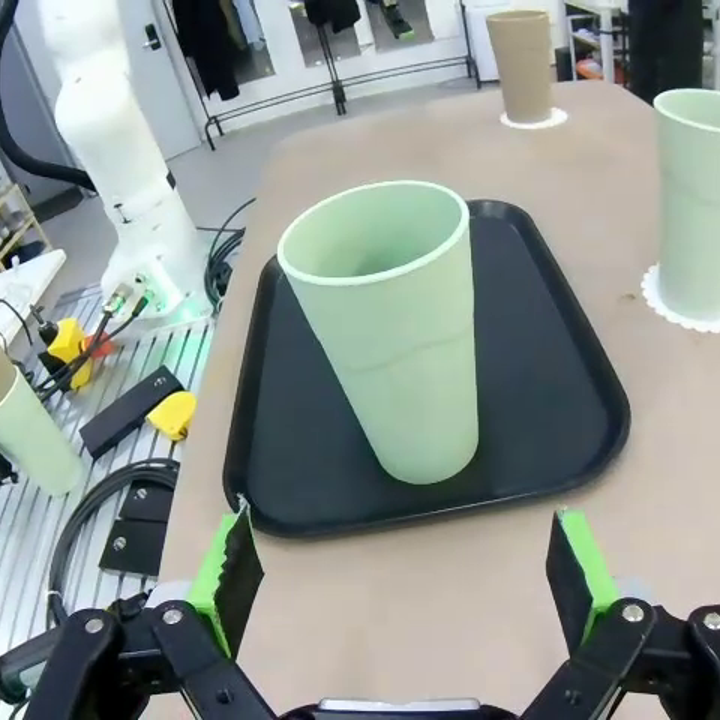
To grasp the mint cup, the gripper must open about 73 mm.
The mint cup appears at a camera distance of 227 mm.
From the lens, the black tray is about 368 mm away.
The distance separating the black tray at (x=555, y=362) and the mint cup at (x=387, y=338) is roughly 182 mm.
